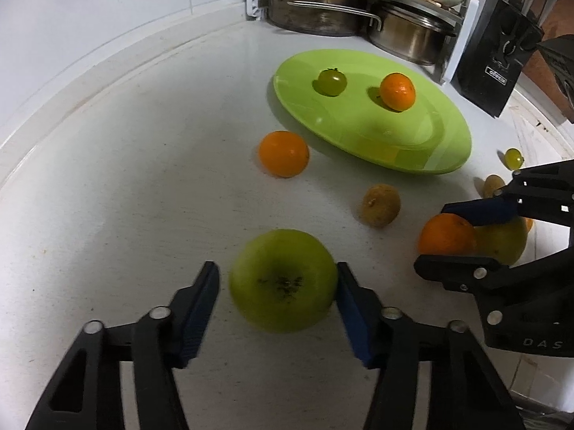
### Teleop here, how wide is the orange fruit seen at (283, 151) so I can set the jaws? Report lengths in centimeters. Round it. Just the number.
3

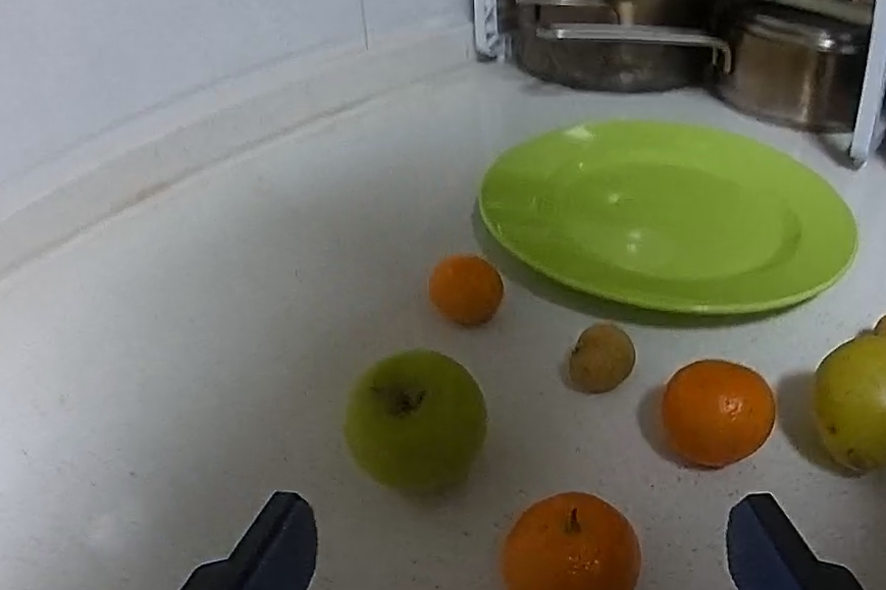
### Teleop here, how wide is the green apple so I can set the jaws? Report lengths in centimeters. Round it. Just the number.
5

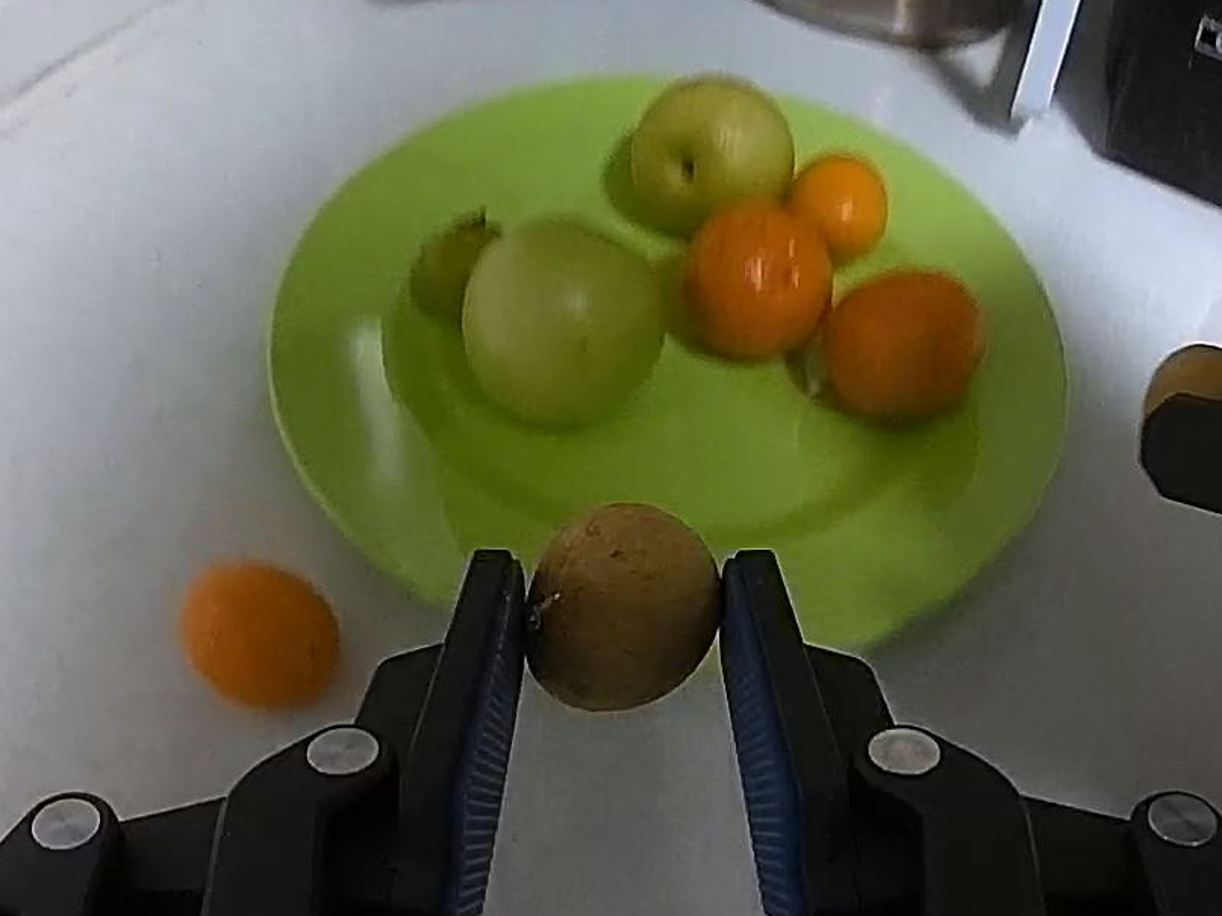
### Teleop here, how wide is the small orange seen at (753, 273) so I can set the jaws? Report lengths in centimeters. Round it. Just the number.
4

